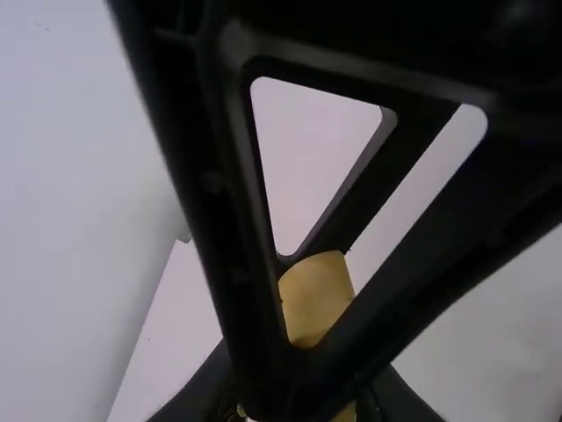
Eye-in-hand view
For the fingers to line up with the yellow block at column 315, row 299, the hand should shift 0.006 m to the right.
Looking through the wrist camera, the vertical separation between the gripper's forward line and the yellow block at column 315, row 299 is 0.022 m up.
The distance from the camera to the yellow block at column 315, row 299 is 0.076 m.
